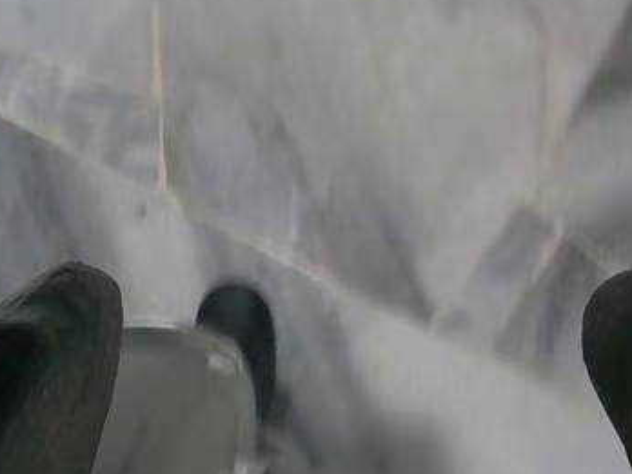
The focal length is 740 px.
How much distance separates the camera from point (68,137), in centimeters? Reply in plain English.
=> Looks like 65.4 centimetres.
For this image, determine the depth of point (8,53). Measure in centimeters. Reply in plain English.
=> Roughly 66.3 centimetres.
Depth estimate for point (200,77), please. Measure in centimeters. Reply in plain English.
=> Roughly 65.6 centimetres.
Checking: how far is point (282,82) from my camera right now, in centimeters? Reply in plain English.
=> Roughly 65.5 centimetres.
